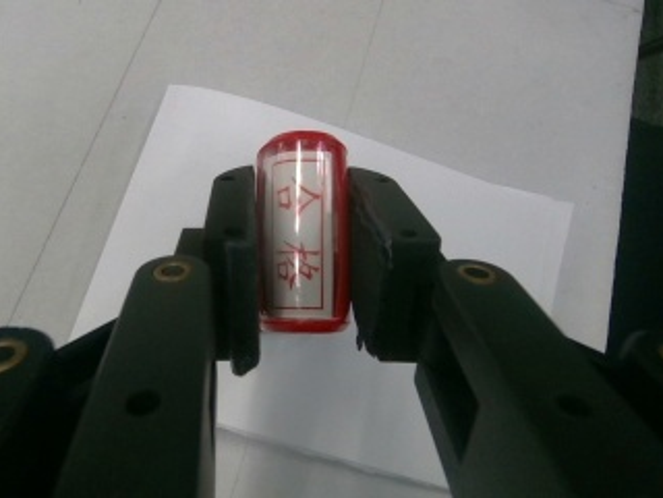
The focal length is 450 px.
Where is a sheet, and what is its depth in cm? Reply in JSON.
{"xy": [460, 223], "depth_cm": 16.5}
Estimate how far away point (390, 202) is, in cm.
9.6
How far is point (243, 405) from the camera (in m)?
0.145
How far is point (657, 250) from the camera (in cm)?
27.8
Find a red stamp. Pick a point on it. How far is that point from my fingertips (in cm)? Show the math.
Where the fingertips would meet: pixel (289, 229), depth ≈ 10.8 cm
Red stamp: pixel (303, 229), depth ≈ 10.3 cm
Forward = object depth - fingertip depth = 10.3 - 10.8 = -0.5 cm
Right of the fingertips ≈ 0.3 cm
Down from the fingertips ≈ 0.0 cm
Distance = √(forward² + right² + down²) = √((-0.5)² + 0.3² + 0.0²) = 0.6 cm
